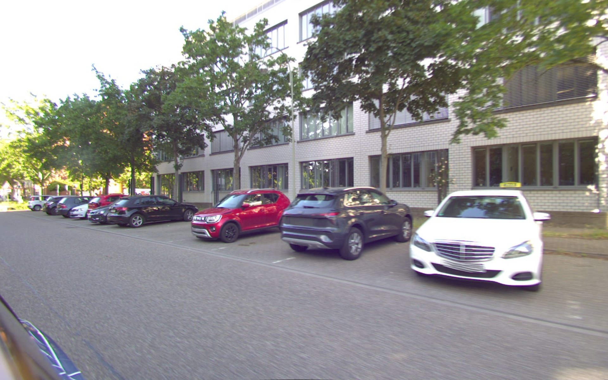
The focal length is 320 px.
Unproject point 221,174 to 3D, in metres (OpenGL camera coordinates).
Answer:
(-7.26, 1.31, -29.40)

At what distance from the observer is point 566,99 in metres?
13.3

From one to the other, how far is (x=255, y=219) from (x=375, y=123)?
1153 cm

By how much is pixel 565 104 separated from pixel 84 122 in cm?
2848

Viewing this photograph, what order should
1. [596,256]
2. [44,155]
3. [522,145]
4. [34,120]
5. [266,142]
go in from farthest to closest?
1. [34,120]
2. [44,155]
3. [266,142]
4. [522,145]
5. [596,256]

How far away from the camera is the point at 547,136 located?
1350 centimetres

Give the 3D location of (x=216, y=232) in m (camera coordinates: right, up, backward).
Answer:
(-2.45, -1.26, -9.39)

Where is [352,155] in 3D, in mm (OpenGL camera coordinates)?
(3323, 2001, -19793)

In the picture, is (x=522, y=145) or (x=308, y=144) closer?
(x=522, y=145)

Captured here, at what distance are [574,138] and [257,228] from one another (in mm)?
13429

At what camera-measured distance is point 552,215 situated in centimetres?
536

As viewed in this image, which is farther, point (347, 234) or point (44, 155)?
point (44, 155)

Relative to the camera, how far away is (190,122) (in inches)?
876

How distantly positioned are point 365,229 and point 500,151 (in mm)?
14829

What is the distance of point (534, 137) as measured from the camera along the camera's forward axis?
1377cm

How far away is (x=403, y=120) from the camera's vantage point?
17855mm

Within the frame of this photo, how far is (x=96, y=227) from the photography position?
1487 cm

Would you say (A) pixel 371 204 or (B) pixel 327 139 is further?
(B) pixel 327 139

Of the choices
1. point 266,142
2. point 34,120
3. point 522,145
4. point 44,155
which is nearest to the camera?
point 522,145

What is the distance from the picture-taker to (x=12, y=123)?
33547 millimetres

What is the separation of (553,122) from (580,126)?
907mm

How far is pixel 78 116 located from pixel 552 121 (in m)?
29.4

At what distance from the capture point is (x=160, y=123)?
782 inches
